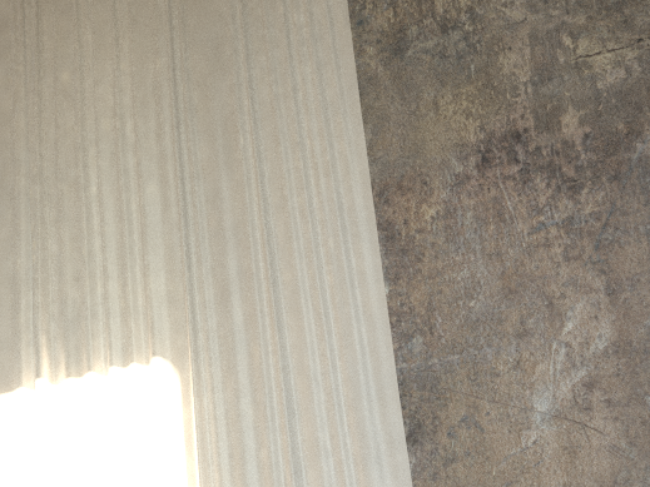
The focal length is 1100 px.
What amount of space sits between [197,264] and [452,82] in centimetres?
254

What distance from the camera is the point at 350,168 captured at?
29.0 feet

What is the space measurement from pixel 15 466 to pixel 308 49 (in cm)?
418

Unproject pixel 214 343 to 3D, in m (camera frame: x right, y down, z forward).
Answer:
(-0.87, 0.79, 8.69)

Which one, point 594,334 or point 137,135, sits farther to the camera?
point 137,135

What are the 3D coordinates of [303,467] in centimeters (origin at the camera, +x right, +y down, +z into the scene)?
(-16, 167, 809)

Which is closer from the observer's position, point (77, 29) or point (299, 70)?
point (299, 70)

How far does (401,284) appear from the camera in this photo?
851 cm

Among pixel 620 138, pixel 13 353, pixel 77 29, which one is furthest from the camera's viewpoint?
pixel 77 29

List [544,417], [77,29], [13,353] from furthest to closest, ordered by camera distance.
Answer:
[77,29] → [13,353] → [544,417]

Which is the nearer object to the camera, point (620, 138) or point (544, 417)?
point (544, 417)

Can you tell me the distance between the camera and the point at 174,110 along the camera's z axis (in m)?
9.55

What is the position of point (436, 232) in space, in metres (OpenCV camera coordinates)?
(0.87, -0.08, 8.58)

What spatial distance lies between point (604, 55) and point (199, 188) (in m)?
3.41

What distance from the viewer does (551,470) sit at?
7.60m

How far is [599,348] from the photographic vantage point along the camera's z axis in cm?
781

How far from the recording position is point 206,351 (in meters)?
8.69

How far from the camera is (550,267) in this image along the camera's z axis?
26.8ft

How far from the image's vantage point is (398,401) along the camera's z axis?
802 cm

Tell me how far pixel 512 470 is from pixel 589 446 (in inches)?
22.3

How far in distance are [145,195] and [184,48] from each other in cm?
138

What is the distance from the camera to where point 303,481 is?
8.03 meters

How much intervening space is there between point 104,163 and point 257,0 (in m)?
1.92
